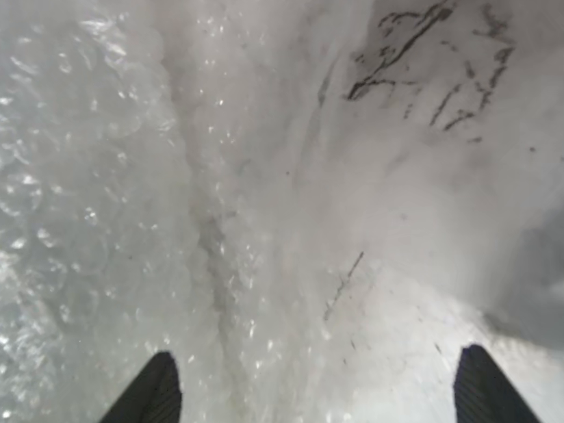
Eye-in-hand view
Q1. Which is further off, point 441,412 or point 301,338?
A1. point 301,338

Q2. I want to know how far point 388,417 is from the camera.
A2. roughly 14.1 cm

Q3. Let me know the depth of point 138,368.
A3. roughly 16.0 cm

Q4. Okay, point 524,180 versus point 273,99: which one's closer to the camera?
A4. point 524,180

